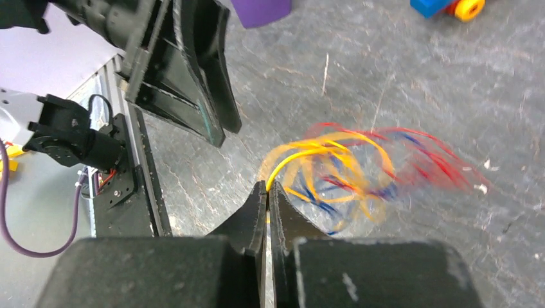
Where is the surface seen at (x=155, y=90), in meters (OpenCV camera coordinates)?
(-0.096, -0.053, 0.231)

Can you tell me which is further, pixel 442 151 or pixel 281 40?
pixel 281 40

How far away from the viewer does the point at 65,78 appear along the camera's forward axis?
2.238 feet

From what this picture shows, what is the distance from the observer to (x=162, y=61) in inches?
8.74

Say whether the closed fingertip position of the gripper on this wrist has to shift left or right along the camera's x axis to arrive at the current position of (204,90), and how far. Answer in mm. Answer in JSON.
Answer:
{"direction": "left", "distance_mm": 53}

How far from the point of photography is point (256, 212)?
98mm

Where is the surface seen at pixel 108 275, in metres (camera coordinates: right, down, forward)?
(-0.019, 0.014, 0.031)

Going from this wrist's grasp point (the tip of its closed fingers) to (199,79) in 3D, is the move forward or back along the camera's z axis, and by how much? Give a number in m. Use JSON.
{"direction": "forward", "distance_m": 0.072}

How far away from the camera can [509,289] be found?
230mm

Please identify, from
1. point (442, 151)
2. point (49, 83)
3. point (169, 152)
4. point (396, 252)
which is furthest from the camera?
point (49, 83)

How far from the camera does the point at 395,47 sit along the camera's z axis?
35.8 cm

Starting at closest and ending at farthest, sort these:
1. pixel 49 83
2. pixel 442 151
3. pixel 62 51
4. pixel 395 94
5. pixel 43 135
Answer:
pixel 442 151 → pixel 395 94 → pixel 43 135 → pixel 62 51 → pixel 49 83

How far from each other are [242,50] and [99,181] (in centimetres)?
36.2

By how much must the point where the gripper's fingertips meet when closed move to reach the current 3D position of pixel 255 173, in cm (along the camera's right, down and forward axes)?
(-2.0, 0.9, 23.2)

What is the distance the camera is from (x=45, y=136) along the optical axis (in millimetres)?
387

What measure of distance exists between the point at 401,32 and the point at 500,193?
22.8 centimetres

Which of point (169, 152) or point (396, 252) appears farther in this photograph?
point (169, 152)

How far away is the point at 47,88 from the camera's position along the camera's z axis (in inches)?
26.85

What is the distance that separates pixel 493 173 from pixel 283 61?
0.31 metres

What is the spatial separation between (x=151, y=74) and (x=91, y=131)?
0.32 meters

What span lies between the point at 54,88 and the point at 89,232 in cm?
42.9

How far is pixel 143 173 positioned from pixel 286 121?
272 mm

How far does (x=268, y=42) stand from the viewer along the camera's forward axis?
0.47 meters

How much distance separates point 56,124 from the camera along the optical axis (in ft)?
1.32

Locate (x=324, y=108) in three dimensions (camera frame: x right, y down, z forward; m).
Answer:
(0.071, -0.062, 0.372)

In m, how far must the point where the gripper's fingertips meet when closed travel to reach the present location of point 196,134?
0.12

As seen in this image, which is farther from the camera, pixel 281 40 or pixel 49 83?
pixel 49 83
